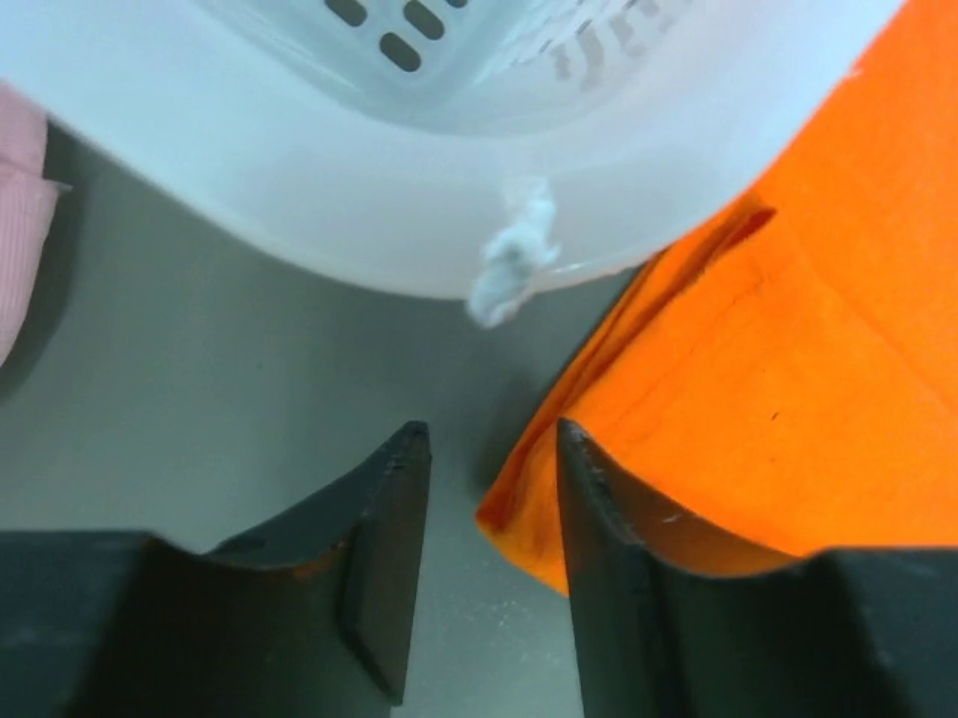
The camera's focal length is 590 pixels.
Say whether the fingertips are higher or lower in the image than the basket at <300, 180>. lower
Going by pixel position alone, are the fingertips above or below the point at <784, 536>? above
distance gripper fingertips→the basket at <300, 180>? 10.9 cm
